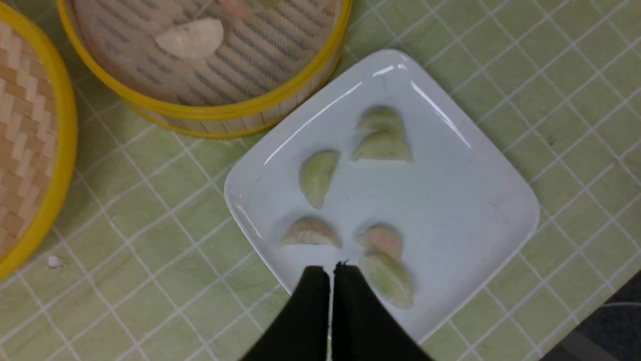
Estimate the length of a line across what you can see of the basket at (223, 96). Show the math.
True size ≈ 20.7 cm
Edges: (90, 69), (333, 69)
Size in pixels = 333 - 90 = 243 px
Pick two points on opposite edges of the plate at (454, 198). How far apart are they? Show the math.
True size ≈ 23.7 cm
Edges: (294, 111), (466, 301)
Size in pixels = √((466 - 294)² + (301 - 111)²) = 256 px
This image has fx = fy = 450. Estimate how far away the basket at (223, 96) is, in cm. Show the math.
Depth = focal length × true size / size in pixels = 450 × 20.7 / 243 = 38.3 cm
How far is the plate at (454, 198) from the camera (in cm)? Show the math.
Depth = focal length × true size / size in pixels = 450 × 23.7 / 256 = 41.7 cm
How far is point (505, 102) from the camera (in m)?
0.462
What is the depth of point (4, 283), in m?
0.411
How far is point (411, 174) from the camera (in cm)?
44.1
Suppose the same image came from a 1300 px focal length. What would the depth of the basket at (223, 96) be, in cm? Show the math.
Depth = focal length × true size / size in pixels = 1300 × 20.7 / 243 = 110.7 cm
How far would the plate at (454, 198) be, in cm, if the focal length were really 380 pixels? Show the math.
Depth = focal length × true size / size in pixels = 380 × 23.7 / 256 = 35.2 cm
